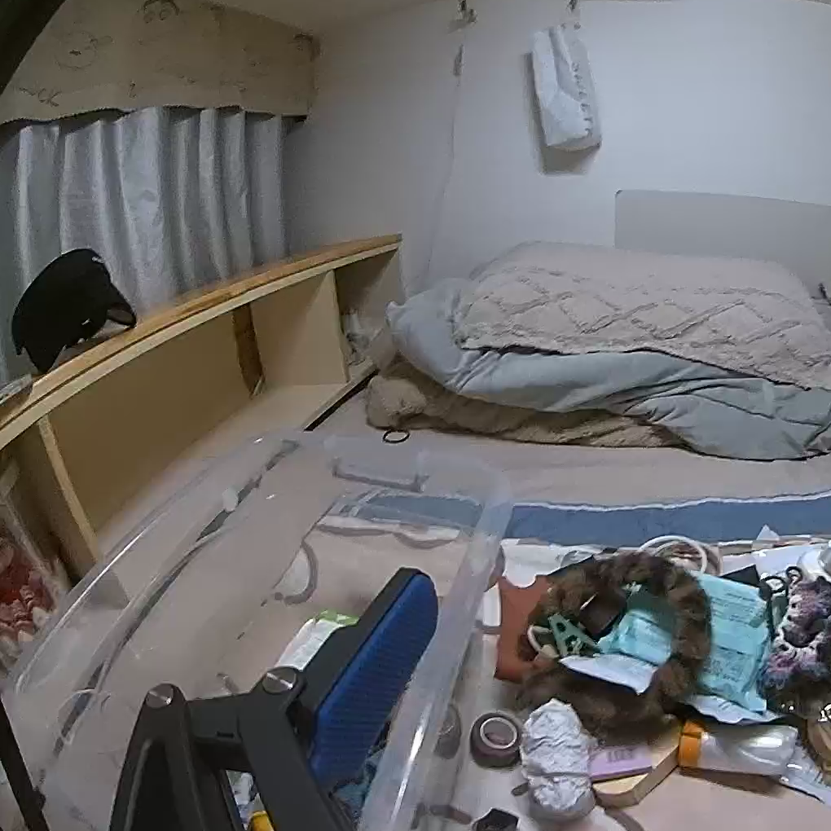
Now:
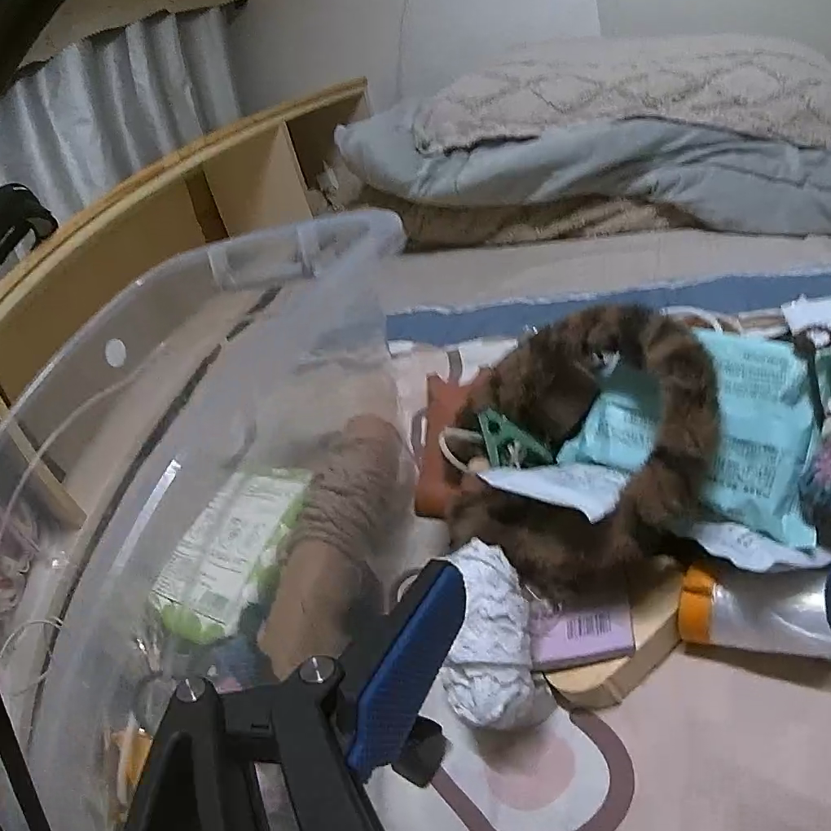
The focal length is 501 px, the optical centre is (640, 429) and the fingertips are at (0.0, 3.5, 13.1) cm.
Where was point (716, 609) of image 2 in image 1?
[703, 746]
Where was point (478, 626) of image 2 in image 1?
[562, 751]
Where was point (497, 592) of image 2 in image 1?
[573, 732]
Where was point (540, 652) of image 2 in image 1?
[592, 769]
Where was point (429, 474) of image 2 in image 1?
[504, 649]
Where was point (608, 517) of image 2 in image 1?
[645, 692]
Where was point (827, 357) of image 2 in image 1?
[779, 597]
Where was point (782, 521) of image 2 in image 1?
[745, 695]
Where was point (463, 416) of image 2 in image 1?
[534, 615]
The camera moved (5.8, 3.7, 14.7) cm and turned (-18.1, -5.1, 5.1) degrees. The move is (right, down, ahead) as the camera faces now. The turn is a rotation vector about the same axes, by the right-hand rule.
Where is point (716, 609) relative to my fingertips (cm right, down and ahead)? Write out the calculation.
Match in image 1: (703, 746)
Lens distortion: too large to triangulate
Depth by eye ≈ 21.6 cm
Right of the camera ≈ 3.5 cm
Down from the camera ≈ 8.2 cm
From the fingertips = (right, down, depth) − fingertips = (3.5, 8.2, 21.6) − (0.0, 3.5, 13.1) = (3.5, 4.7, 8.5) cm
Between the fingers? no
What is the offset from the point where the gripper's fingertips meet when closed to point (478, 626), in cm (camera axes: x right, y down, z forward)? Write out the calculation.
Match in image 1: (562, 751)
Lens distortion: significant, but it mostly cancels in the depth
Corrected for the turn = (562, 751) rotated by (18.1, 5.1, -5.1) degrees = (633, 561)
Shift in x = 633 − 478 = 155 px
Pixels from centre = 633 − 640 = -7 px
Depth = (focal length × move right − pixels from centre × move ahead) / shift = (501 × 5.8 − (-7) × 14.7) / 155 = (2905.8 − (-102.9)) / 155 = 3008.7 / 155 = 19.4 cm
Right of the camera ≈ -6.9 cm
Down from the camera ≈ 8.4 cm
From the fingertips = (right, down, depth) − fingertips = (-6.9, 8.4, 19.4) − (0.0, 3.5, 13.1) = (-6.9, 4.9, 6.3) cm
Between the fingers? no
